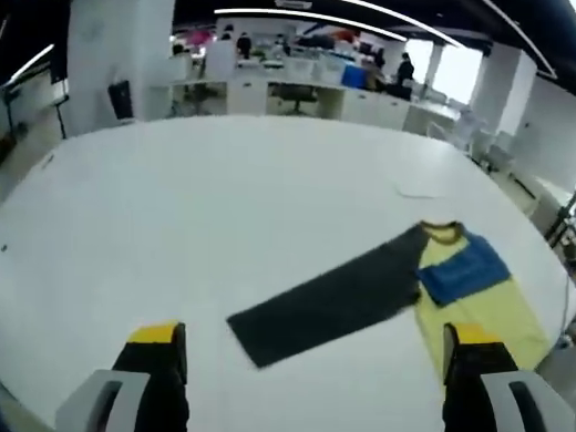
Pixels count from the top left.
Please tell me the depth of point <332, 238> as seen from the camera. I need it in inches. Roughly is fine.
approximately 18 inches
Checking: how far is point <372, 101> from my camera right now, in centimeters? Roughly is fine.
approximately 219 centimeters
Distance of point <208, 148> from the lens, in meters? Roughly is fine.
approximately 0.71 meters
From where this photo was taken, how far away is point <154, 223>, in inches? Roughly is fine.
approximately 17 inches
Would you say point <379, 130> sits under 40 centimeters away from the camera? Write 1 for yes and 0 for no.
0
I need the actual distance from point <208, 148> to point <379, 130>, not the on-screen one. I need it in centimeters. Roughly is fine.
approximately 81 centimeters
